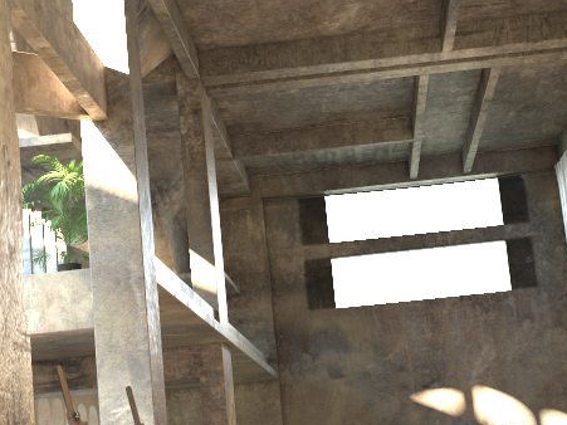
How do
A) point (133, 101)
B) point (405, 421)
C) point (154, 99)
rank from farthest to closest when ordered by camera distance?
point (405, 421), point (154, 99), point (133, 101)

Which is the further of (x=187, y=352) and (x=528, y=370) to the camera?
(x=528, y=370)

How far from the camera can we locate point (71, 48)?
38.5 feet

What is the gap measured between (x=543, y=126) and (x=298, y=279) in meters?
7.53

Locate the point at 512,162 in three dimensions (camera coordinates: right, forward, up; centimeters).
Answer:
(611, 2940, 132)

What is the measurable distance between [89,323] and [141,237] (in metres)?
1.22

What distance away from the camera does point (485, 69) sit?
22662 mm

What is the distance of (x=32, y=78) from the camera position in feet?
41.6

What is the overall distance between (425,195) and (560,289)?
98.6 feet

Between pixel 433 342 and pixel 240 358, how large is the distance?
771 cm

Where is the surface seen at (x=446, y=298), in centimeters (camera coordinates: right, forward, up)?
(434, 2907, -229)

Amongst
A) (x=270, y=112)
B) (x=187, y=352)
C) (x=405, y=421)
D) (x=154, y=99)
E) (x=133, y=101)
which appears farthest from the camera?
(x=405, y=421)

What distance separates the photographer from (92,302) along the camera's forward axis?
13072mm

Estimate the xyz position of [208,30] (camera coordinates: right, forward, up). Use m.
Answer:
(-1.34, 20.20, 3.23)

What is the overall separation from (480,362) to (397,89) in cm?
841

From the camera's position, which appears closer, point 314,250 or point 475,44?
point 475,44

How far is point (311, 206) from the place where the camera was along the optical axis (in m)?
30.0

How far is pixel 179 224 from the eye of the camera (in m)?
28.3

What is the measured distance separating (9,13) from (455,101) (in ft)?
63.6

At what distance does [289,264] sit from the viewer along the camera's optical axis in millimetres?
29654

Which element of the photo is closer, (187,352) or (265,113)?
(187,352)

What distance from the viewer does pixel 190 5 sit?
1911cm

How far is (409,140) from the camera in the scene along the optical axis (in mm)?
25967
